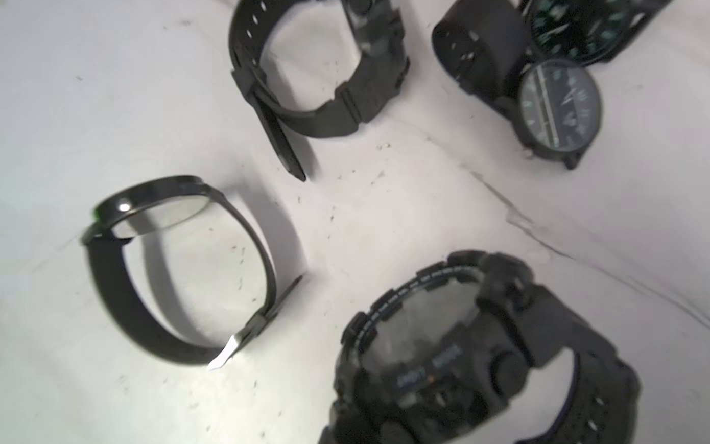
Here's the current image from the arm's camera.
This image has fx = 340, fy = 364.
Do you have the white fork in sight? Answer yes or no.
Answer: No.
Guess how far the spot at pixel (307,143) is from the lens. Use metres.
Answer: About 0.163 m.
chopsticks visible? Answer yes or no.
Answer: No.
Point to any analogue watches.
Answer: (559,107)
